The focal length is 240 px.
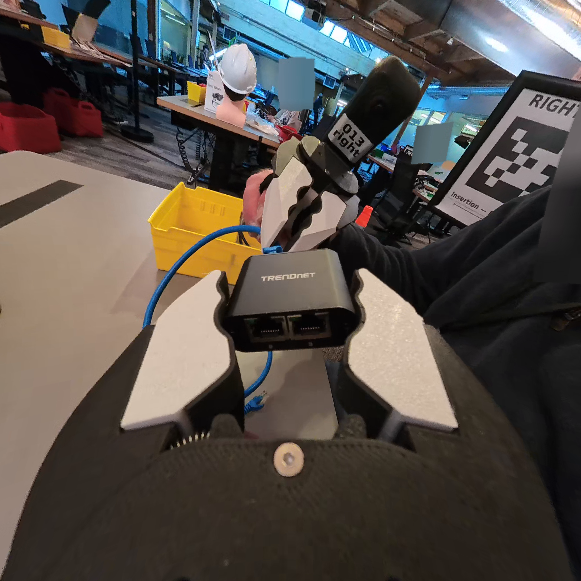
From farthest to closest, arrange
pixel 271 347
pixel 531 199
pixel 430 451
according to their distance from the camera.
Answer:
pixel 531 199 > pixel 271 347 > pixel 430 451

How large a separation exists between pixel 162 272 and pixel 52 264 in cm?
15.7

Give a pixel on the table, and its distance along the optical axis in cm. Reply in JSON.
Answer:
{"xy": [63, 283], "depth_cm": 37.3}

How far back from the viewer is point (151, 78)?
16.089 feet

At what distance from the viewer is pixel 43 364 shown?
0.926 feet

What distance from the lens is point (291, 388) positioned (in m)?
0.363

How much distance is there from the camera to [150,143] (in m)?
3.191

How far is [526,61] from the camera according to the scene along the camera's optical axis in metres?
3.397

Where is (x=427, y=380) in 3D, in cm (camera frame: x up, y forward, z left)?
(-2.5, 6.8, -3.8)

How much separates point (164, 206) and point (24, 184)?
0.359 metres

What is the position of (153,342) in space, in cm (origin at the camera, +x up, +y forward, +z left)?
(-1.7, 8.1, 4.6)

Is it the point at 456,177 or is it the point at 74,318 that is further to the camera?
the point at 456,177

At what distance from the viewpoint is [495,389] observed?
264 mm

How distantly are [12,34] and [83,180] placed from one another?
92.32 inches

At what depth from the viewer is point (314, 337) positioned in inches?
3.76

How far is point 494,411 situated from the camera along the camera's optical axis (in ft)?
0.200

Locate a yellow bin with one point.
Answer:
(201, 232)

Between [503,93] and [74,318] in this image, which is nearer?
[74,318]

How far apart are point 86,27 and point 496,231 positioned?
4017 millimetres
